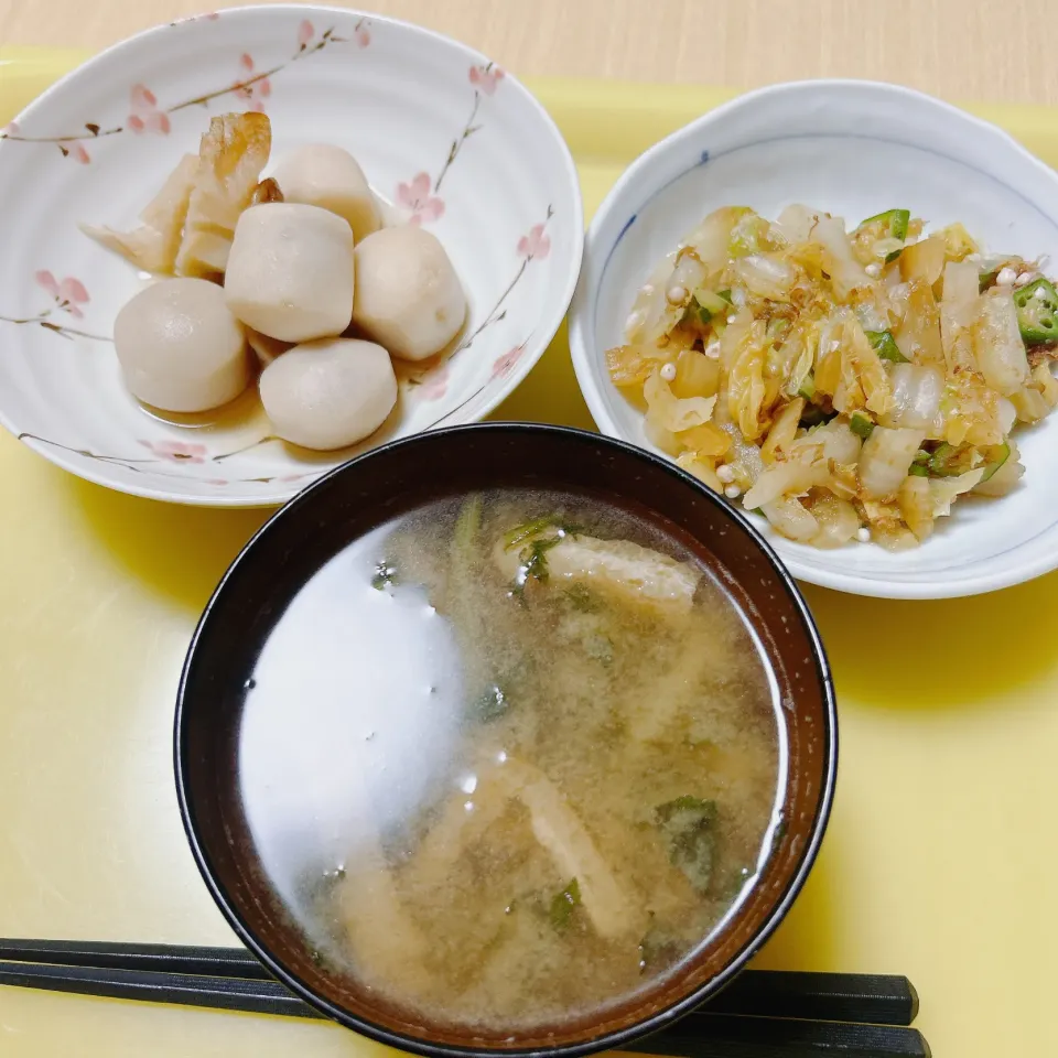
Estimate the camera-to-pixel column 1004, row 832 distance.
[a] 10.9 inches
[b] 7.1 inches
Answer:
a
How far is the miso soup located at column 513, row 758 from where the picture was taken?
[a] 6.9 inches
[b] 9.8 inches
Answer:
b
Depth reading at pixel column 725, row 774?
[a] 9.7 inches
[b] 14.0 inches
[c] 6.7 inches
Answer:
a
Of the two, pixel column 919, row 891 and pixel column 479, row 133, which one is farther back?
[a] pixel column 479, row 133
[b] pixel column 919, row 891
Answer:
a
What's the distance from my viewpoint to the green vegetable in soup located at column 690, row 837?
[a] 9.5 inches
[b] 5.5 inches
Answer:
a
